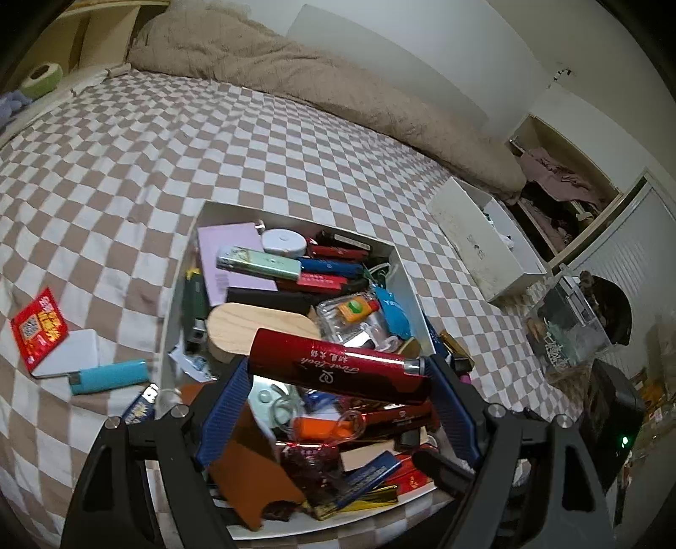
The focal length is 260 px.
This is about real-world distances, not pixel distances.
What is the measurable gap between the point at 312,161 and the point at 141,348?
1.497 feet

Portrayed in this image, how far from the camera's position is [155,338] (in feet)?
0.623

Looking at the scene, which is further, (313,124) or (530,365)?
(313,124)

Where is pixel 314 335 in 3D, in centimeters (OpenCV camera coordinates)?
(-1.6, 3.8, 20.3)

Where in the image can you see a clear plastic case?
(566, 325)

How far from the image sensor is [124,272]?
7.88 inches

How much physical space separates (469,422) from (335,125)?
2.751 ft

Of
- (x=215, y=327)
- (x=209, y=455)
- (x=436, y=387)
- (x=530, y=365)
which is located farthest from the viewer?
(x=530, y=365)

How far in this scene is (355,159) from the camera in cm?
59.0

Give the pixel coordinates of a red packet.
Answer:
(40, 330)

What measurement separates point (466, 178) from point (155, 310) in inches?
49.98

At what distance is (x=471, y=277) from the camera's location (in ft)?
1.720

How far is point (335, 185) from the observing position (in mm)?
472

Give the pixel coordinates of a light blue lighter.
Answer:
[110, 377]

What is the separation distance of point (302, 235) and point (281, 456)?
0.777 ft

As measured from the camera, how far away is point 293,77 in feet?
2.089

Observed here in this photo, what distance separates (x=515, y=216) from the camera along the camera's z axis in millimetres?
1232

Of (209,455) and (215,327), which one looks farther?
(215,327)

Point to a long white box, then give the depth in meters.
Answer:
(478, 245), 0.510 meters

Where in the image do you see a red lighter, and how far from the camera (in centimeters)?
(338, 370), 10.6 centimeters

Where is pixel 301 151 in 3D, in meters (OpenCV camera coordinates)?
(-0.072, -0.288, 0.496)

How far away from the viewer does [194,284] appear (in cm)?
19.3
